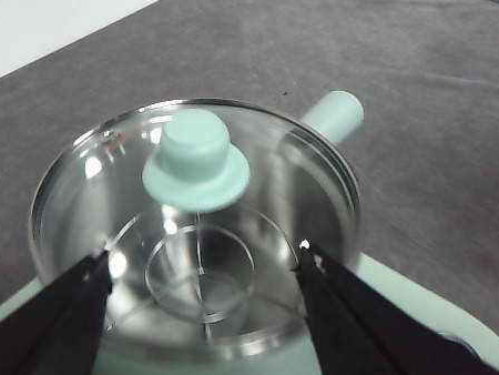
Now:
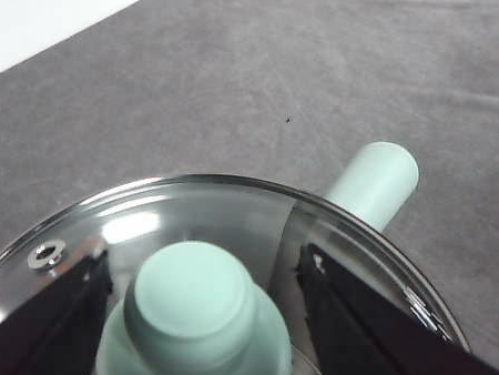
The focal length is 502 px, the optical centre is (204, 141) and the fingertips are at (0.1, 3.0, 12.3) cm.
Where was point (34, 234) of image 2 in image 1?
[103, 127]
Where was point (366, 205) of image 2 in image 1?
[323, 128]
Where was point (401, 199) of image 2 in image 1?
[351, 128]
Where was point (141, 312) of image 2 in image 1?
[167, 135]
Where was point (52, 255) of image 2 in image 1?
[112, 135]
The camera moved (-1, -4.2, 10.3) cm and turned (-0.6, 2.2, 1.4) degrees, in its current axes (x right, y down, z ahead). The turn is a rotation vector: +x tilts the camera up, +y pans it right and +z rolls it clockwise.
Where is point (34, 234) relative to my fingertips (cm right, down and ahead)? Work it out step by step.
Same point in image 1: (103, 127)
Lens distortion: small
Corrected for the turn = (103, 127) rotated by (0.6, -2.2, -1.4) degrees = (82, 124)
Shift in y = 124 - 234 = -110 px
Pixels from centre = 124 - 141 = -17 px
Depth = (focal length × move down - pixels from centre × move ahead) / shift = (502 × (-4.2) - (-17) × 10.3) / (-110) = (-2108.4 - (-175.1)) / (-110) = -1933.3 / (-110) = 17.6 cm
Right of the camera = (x - centre x) × depth / focal length = (34 - 204) × 17.6 / 502 = -6.0 cm
Down from the camera = (y - centre y) × depth / focal length = (234 - 141) × 17.6 / 502 = 3.3 cm
From the fingertips = (right, down, depth) - fingertips = (-6.0, 3.3, 17.6) - (0.1, 3.0, 12.3) = (-6.1, 0.3, 5.3) cm
Between the fingers? no
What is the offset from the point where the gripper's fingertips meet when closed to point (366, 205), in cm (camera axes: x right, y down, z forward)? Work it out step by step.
Same point in image 1: (323, 128)
Lens distortion: small
Corrected for the turn = (323, 128) rotated by (0.6, -2.2, -1.4) degrees = (302, 120)
Shift in y = 120 - 205 = -85 px
Pixels from centre = 120 - 141 = -21 px
Depth = (focal length × move down - pixels from centre × move ahead) / shift = (502 × (-4.2) - (-21) × 10.3) / (-85) = (-2108.4 - (-216.3)) / (-85) = -1892.1 / (-85) = 22.3 cm
Right of the camera = (x - centre x) × depth / focal length = (366 - 204) × 22.3 / 502 = 7.2 cm
Down from the camera = (y - centre y) × depth / focal length = (205 - 141) × 22.3 / 502 = 2.8 cm
From the fingertips = (right, down, depth) - fingertips = (7.2, 2.8, 22.3) - (0.1, 3.0, 12.3) = (7.1, -0.2, 10.0) cm
Between the fingers? no
